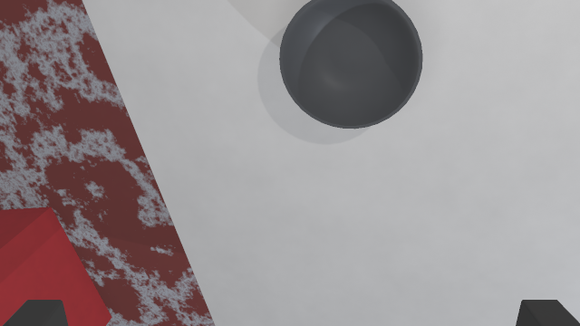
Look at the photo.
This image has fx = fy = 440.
For this image, determine the depth of the bowl at pixel x=351, y=61.
0.414m.

Determine the distance from the point at x=238, y=265 to the bowl at pixel x=351, y=61.
0.321m.

What depth does the camera see the point at x=462, y=162 at?
0.444m.

Which has the larger depth value, the point at x=60, y=8 or the point at x=539, y=62?
The point at x=60, y=8.

Is it the case that the point at x=315, y=241 is closer to the camera than the point at x=288, y=75?
No.

Work out whether the point at x=238, y=265 or the point at x=279, y=165 is the more distant one.
The point at x=238, y=265.

